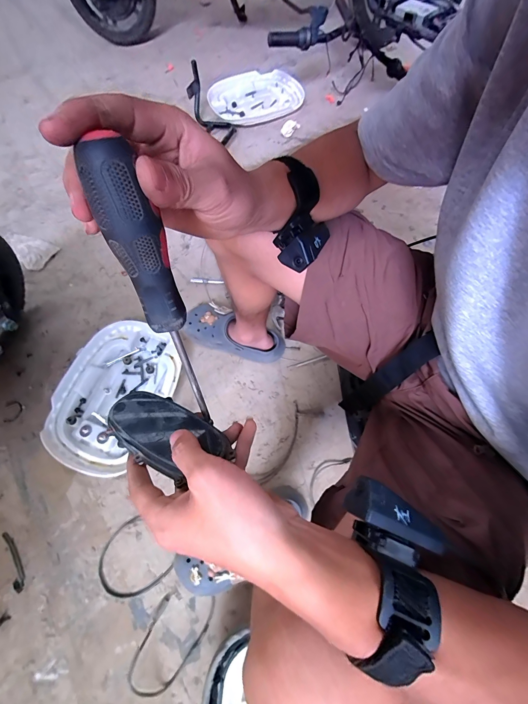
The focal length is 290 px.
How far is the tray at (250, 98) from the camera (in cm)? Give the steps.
Endpoints: (211, 108), (302, 87)
True size ≈ 37.1 cm
Size in pixels = √((302 - 211)² + (108 - 87)²) = 93 px
Depth = focal length × true size / size in pixels = 290 × 37.1 / 93 = 115.7 cm
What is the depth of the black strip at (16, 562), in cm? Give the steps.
Endpoints: (7, 532), (20, 592)
True size ≈ 12.7 cm
Size in pixels = √((20 - 7)² + (592 - 532)²) = 61 px
Depth = focal length × true size / size in pixels = 290 × 12.7 / 61 = 60.4 cm
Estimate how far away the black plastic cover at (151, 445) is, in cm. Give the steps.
Endpoints: (135, 391), (229, 460)
True size ≈ 10.1 cm
Size in pixels = √((229 - 135)² + (460 - 391)²) = 117 px
Depth = focal length × true size / size in pixels = 290 × 10.1 / 117 = 25.0 cm
